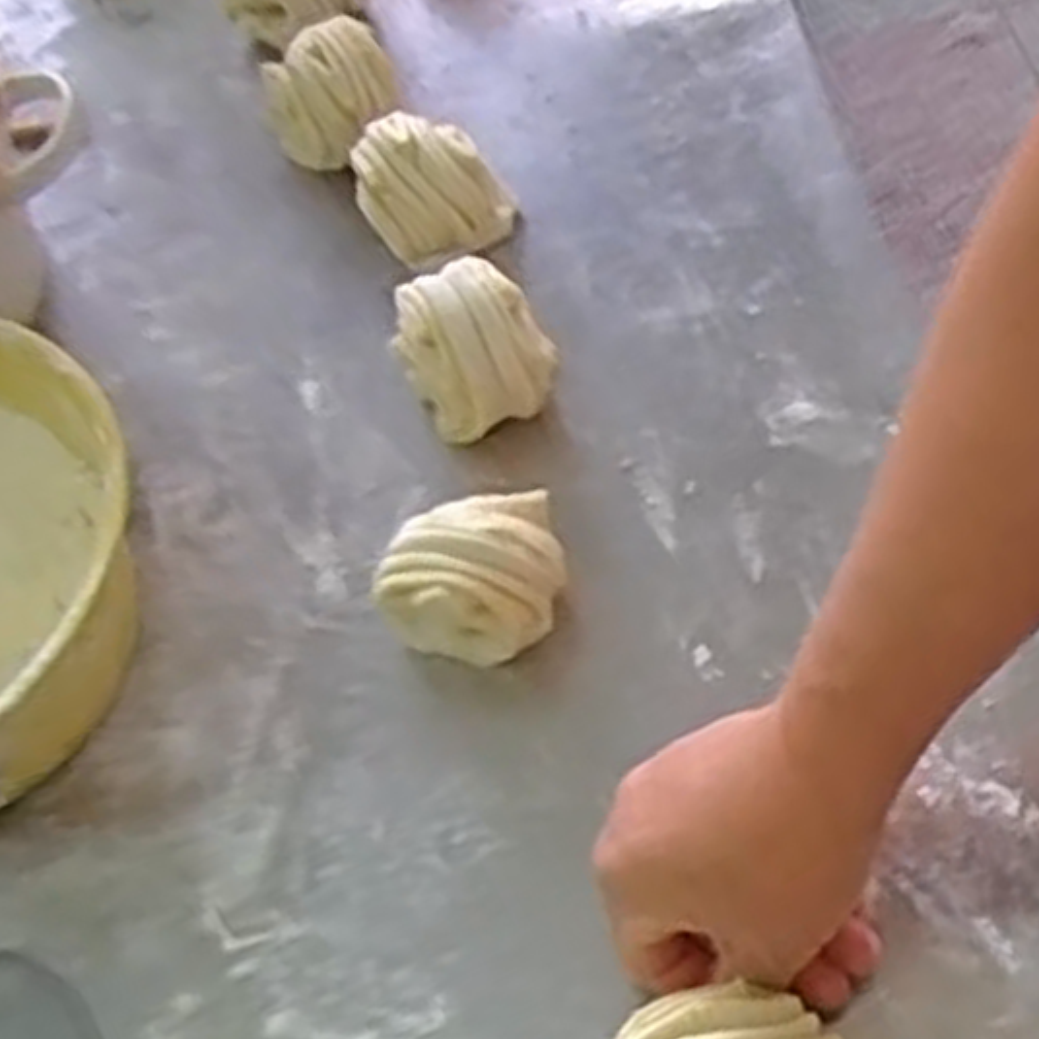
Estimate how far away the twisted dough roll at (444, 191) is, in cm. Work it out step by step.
Opposite edges: (381, 117), (472, 254)
Real span ~ 7.4 cm
Apparent span = sqrt((472 - 381)**2 + (254 - 117)**2) = 164 px
Focal length ~ 1540 px
Depth = focal length * real span / apparent span = 1540 * 7.4 / 164 = 69.5 cm
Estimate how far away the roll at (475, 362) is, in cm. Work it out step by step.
Opposite edges: (444, 264), (529, 420)
Real span ~ 7.5 cm
Apparent span = sqrt((529 - 444)**2 + (420 - 264)**2) = 178 px
Depth = focal length * real span / apparent span = 1540 * 7.5 / 178 = 64.9 cm
